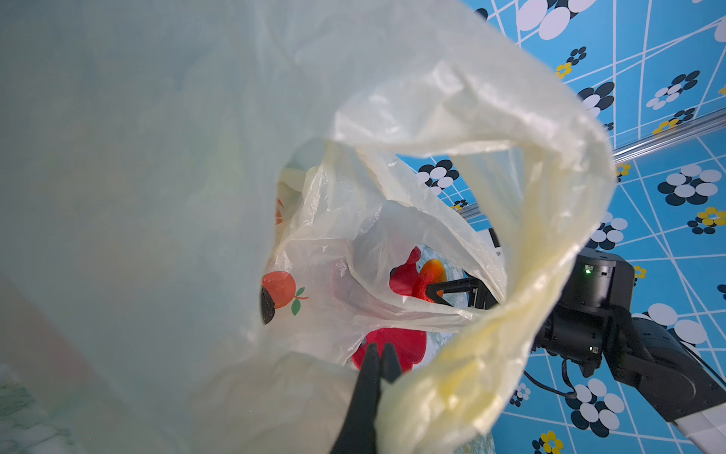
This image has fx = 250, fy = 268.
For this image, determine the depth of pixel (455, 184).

~89.0 cm

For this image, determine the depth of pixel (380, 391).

~6.7 cm

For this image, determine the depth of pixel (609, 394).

~61.5 cm

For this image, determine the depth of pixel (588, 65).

~57.1 cm

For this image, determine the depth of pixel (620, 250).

~69.8 cm

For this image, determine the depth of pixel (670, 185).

~68.5 cm

